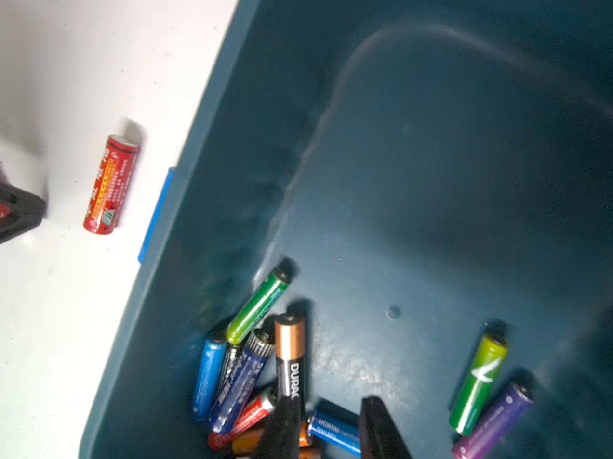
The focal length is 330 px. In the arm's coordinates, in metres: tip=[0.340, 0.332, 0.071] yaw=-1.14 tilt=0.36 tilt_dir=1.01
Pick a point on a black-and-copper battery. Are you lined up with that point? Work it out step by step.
Black-and-copper battery: pixel (290, 358)
Where the gripper would land: (348, 324)
Error right in the picture ≈ -0.025 m
Error up in the picture ≈ -0.013 m
Picture right, in the arm's axes = (cos(yaw), sin(yaw)) = (cos(-1.14), sin(-1.14)) = (0.418, -0.909)
Picture up, in the arm's axes = (-sin(yaw), cos(yaw)) = (0.909, 0.418)
Move = error right · picture right + error up · picture up = -0.025 · (0.418, -0.909) + (-0.013) · (0.909, 0.418) = (-0.022, 0.017) m
New position = tip + move = (0.340, 0.332) + (-0.022, 0.017) = (0.318, 0.349) m
Distance to move = √((-0.022)² + 0.017²) = 0.028 m
Lined up (within 0.02 m)? 0.028 ≥ 0.02, so no
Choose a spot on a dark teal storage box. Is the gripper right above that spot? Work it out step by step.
Dark teal storage box: pixel (237, 93)
Where the gripper would land: (348, 324)
Error right in the picture ≈ -0.027 m
Error up in the picture ≈ 0.086 m
Picture right, in the arm's axes = (cos(yaw), sin(yaw)) = (cos(-1.14), sin(-1.14)) = (0.418, -0.909)
Picture up, in the arm's axes = (-sin(yaw), cos(yaw)) = (0.909, 0.418)
Move = error right · picture right + error up · picture up = -0.027 · (0.418, -0.909) + 0.086 · (0.909, 0.418) = (0.067, 0.060) m
New position = tip + move = (0.340, 0.332) + (0.067, 0.060) = (0.407, 0.392) m
Distance to move = √(0.067² + 0.060²) = 0.090 m
Lined up (within 0.02 m)? 0.090 ≥ 0.02, so no
